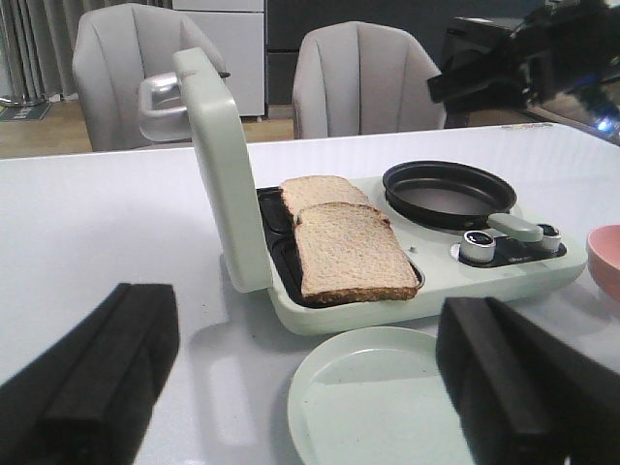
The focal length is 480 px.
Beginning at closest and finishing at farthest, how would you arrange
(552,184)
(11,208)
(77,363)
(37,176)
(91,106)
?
(77,363)
(11,208)
(37,176)
(552,184)
(91,106)

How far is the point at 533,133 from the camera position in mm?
1058

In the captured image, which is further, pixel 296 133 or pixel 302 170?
pixel 296 133

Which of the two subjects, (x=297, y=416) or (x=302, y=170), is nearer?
(x=297, y=416)

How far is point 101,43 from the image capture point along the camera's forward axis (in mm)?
1491

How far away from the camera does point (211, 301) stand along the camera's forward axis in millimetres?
508

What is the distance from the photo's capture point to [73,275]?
0.543 meters

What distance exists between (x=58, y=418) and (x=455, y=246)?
48.4cm

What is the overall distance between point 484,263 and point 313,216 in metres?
0.182

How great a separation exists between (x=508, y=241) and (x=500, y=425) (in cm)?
48.0

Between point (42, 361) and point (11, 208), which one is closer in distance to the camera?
point (42, 361)

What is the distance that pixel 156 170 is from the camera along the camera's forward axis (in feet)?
2.637

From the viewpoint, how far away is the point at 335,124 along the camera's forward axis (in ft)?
4.735

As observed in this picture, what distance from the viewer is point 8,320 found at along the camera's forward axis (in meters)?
0.473

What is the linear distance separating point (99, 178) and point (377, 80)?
93.4cm

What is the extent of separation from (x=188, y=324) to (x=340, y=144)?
1.850ft

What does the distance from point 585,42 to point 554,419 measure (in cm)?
36.3

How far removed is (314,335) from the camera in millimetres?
468

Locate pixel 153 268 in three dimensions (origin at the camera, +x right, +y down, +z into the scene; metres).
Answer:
(-0.183, 0.066, 0.560)

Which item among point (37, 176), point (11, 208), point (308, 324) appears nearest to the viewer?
point (308, 324)

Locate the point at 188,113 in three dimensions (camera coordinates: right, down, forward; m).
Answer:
(-0.088, -0.072, 0.347)

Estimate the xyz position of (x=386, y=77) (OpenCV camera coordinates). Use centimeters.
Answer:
(22.7, -40.8, 144.2)

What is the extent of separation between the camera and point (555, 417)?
0.247 ft
